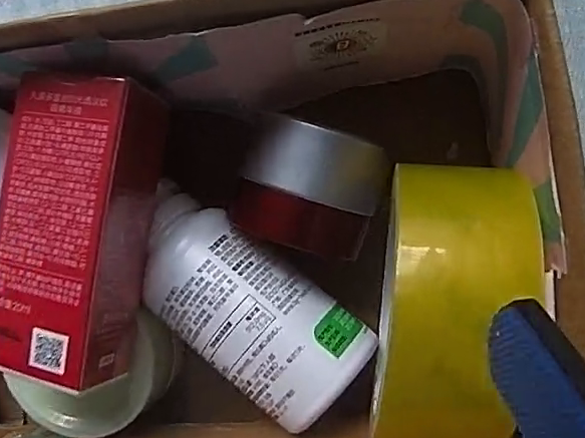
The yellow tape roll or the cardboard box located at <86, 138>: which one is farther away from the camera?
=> cardboard box
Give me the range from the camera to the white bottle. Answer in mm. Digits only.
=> 196
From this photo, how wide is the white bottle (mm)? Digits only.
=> 44
